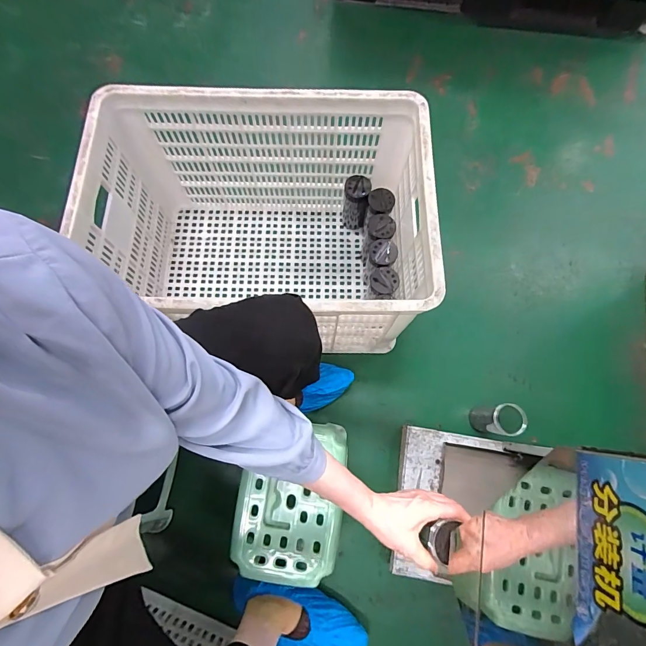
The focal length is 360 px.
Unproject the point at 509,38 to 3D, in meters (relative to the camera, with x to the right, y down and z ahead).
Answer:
(0.553, -0.846, 1.073)

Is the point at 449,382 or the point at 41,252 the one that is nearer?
the point at 41,252

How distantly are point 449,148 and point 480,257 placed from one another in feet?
1.08

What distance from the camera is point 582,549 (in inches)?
9.33

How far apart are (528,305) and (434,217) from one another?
476 mm

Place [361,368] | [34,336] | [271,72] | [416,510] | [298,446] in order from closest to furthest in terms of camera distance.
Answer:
[34,336] < [298,446] < [416,510] < [361,368] < [271,72]

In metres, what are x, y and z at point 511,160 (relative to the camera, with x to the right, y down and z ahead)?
(0.527, -0.456, 1.011)

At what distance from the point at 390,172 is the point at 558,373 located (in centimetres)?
61.2

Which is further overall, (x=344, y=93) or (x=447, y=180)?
(x=447, y=180)

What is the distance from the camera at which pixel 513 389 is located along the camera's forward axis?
85.5cm

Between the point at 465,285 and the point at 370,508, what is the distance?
2.071ft

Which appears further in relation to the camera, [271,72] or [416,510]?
[271,72]

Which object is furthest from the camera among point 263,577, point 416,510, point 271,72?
point 271,72

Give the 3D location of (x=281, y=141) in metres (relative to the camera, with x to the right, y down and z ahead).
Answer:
(-0.086, -0.373, 0.743)

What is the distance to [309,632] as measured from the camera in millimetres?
675

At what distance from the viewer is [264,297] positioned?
468mm

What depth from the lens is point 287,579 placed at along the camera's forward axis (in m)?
0.62

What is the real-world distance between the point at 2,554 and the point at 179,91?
68.3cm

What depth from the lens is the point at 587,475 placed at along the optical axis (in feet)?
0.80

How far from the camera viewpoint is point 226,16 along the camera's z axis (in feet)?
3.38

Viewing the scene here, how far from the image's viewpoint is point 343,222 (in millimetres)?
960

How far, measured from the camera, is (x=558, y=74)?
3.428 ft

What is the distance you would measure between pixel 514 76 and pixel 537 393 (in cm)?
90.7
